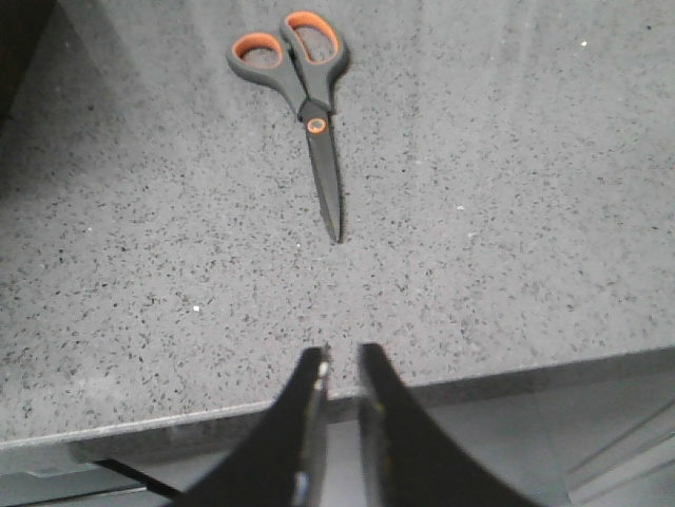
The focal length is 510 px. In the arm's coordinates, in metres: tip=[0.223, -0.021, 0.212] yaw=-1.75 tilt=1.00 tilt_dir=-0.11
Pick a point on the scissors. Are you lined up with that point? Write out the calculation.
Scissors: pixel (303, 78)
Where the gripper would land if lowered straight down: (376, 487)
Gap right in the image ≈ -0.030 m
Gap up in the image ≈ 0.239 m
Image right, in the arm's axes = (cos(yaw), sin(yaw)) = (cos(-1.75), sin(-1.75)) = (-0.178, -0.984)
Image up, in the arm's axes = (-sin(yaw), cos(yaw)) = (0.984, -0.178)
Move = gap right × image right + gap up × image up = -0.030 × (-0.178, -0.984) + 0.239 × (0.984, -0.178) = (0.241, -0.013) m
Target = tip + move = (0.223, -0.021) + (0.241, -0.013) = (0.464, -0.034) m
Length of the move = √(0.241² + (-0.013)²) = 0.241 m
Lined up (within 0.02 m)? 0.241 ≥ 0.02, so no
